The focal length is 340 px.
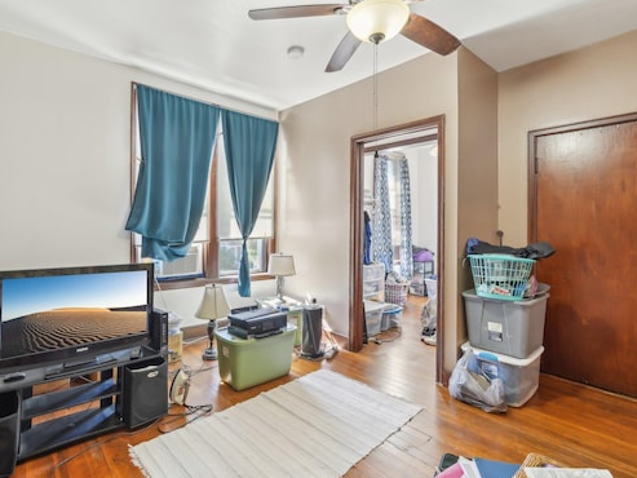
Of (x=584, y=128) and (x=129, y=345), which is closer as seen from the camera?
(x=129, y=345)

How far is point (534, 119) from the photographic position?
10.2ft

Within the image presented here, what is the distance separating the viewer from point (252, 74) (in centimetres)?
322

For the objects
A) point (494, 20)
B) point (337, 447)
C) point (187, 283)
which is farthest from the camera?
point (187, 283)

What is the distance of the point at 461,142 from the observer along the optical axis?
2809 millimetres

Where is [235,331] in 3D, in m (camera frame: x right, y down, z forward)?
(-0.69, 0.75, 2.79)

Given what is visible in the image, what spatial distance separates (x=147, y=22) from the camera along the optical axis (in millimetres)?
2343

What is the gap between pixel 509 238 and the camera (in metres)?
3.27

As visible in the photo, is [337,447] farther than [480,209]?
No

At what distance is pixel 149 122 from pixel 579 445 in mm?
4019

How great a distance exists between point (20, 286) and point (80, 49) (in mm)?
2064

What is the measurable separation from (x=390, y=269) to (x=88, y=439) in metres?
4.82

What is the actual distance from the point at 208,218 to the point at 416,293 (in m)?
4.29

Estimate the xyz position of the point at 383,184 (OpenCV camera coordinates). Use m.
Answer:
(1.09, -0.97, 6.04)

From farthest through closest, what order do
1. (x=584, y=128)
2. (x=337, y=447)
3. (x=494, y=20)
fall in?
(x=584, y=128) → (x=494, y=20) → (x=337, y=447)

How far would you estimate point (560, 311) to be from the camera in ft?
10.2

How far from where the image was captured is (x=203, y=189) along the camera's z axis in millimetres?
3500

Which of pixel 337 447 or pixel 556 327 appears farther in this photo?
pixel 556 327

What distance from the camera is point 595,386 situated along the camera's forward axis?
2.95m

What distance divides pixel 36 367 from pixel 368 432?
2048 mm

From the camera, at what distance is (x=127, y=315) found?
7.51 ft

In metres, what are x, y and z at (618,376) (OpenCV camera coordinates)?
(2.26, 1.04, 2.85)

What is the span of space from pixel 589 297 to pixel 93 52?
181 inches
